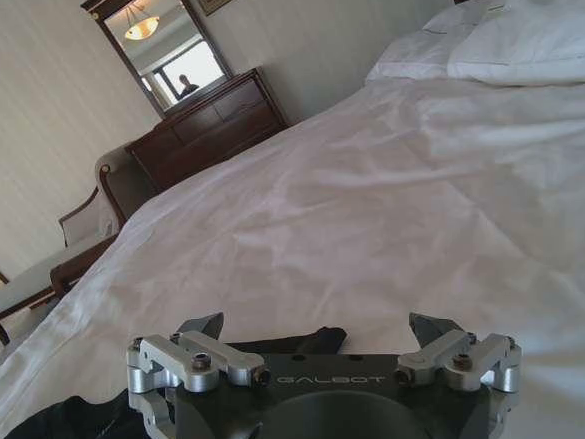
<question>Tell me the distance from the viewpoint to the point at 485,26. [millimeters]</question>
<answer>778 millimeters</answer>
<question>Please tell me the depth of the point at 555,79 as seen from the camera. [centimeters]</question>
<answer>53.3 centimeters</answer>
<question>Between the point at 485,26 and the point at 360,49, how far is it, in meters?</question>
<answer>2.606 meters</answer>
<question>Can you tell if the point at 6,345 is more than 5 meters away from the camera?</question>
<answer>No</answer>
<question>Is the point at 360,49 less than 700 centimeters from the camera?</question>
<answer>Yes</answer>
